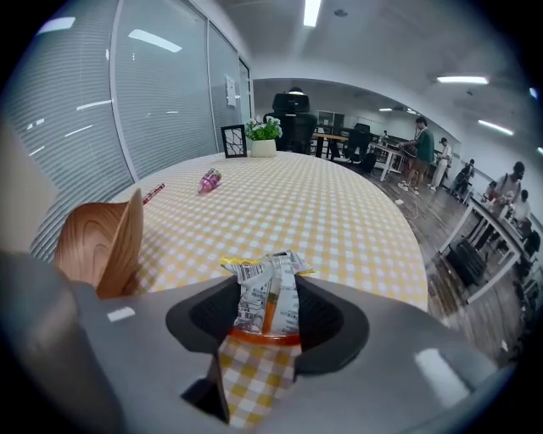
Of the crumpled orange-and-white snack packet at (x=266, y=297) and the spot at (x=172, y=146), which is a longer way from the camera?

spot at (x=172, y=146)

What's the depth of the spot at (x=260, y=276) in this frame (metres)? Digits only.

0.095

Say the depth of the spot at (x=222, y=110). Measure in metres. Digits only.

1.362

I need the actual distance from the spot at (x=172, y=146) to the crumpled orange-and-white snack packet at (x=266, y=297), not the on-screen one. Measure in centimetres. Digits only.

115.7

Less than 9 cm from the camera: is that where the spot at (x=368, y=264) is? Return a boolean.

False

